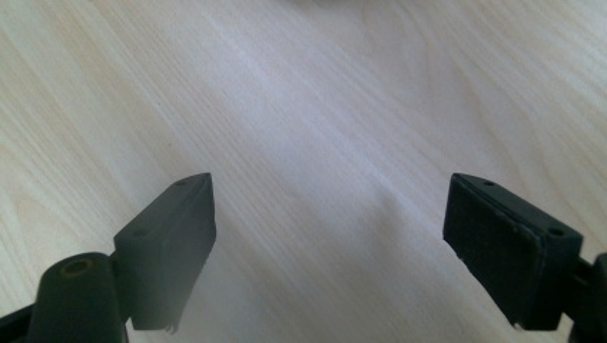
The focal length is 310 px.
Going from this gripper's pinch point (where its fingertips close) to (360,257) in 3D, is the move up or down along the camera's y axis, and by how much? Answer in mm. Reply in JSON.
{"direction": "down", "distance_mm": 31}

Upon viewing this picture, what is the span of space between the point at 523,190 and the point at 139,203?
0.169 m

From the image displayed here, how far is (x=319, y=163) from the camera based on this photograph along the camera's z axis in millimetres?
139

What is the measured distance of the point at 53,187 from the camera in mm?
137

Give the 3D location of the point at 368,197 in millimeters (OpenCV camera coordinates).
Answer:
(29, 12, 137)

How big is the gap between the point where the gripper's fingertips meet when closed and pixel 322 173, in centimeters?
2.6

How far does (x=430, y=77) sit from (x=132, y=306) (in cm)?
14.3

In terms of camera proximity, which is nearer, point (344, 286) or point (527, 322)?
point (527, 322)

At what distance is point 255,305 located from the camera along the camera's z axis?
0.131 m

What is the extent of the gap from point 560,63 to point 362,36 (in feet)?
0.304

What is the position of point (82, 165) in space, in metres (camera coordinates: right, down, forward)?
(-0.099, -0.003, 0.139)

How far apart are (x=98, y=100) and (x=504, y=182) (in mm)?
188

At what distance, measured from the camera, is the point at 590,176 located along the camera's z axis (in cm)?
13.7

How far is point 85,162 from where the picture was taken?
13.9cm

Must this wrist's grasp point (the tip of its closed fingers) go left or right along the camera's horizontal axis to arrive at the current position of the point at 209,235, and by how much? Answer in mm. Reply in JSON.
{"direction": "left", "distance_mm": 37}

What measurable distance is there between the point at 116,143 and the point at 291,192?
0.082 m

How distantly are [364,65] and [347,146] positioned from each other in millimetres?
40

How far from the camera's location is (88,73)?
14.4 cm

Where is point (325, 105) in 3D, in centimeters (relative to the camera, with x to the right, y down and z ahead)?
(1.0, -3.0, 14.2)

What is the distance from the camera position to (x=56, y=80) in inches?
5.64

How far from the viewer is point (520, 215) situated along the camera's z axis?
71 millimetres

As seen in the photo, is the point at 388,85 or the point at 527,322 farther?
the point at 388,85

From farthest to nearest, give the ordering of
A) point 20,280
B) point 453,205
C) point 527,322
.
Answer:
1. point 20,280
2. point 453,205
3. point 527,322

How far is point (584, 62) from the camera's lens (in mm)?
144

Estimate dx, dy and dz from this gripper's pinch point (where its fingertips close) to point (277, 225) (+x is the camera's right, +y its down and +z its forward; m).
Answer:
(-0.020, 0.017, 0.023)

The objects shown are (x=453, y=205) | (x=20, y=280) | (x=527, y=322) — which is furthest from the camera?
(x=20, y=280)

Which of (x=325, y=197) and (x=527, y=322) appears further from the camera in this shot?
(x=325, y=197)
